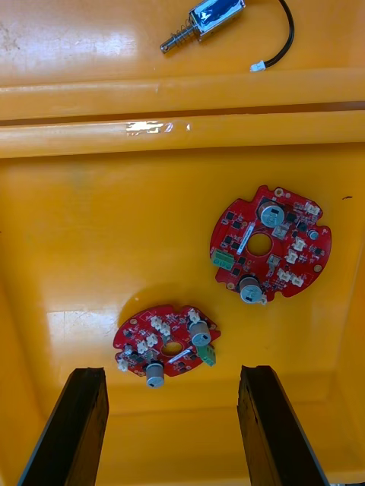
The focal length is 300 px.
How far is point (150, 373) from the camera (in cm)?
26.6
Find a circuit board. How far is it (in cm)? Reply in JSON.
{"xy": [298, 252], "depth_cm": 22.9}
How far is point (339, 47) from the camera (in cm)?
19.0
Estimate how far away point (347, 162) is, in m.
0.218
